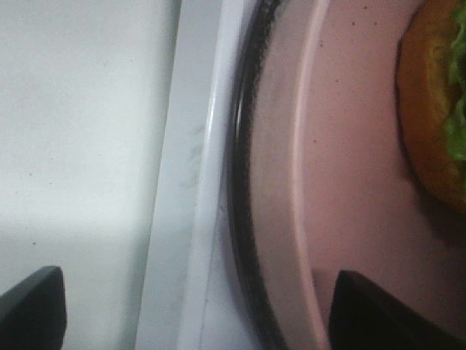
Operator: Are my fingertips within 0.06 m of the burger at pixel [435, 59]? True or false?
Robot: False
